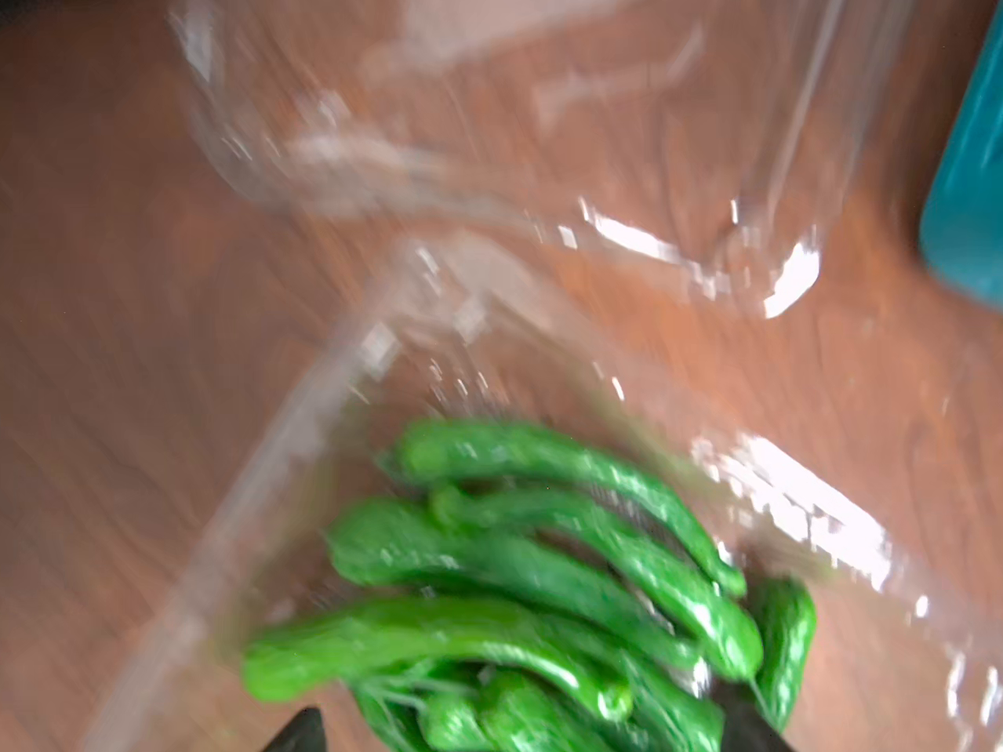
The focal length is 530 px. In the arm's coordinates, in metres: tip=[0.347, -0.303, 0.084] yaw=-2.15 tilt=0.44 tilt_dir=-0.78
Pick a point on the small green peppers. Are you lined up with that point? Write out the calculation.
Small green peppers: pixel (520, 589)
Where the gripper would land: (519, 626)
Error right in the picture: about 0.001 m
Error up in the picture: about 0.006 m
Picture right, in the arm's axes = (cos(yaw), sin(yaw)) = (cos(-2.15), sin(-2.15)) = (-0.547, -0.837)
Picture up, in the arm's axes = (-sin(yaw), cos(yaw)) = (0.837, -0.547)
Move = error right * picture right + error up * picture up = 0.001 * (-0.547, -0.837) + 0.006 * (0.837, -0.547) = (0.004, -0.004) m
Target = tip + move = (0.347, -0.303) + (0.004, -0.004) = (0.351, -0.307) m
Length of the move = sqrt(0.004^2 + (-0.004)^2) = 0.006 m
Lined up (within 0.02 m)? 0.006 < 0.02, so yes
